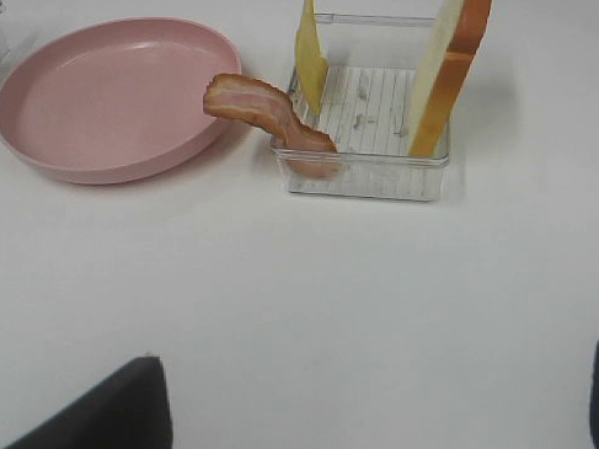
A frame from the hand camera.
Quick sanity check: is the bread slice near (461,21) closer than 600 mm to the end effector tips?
yes
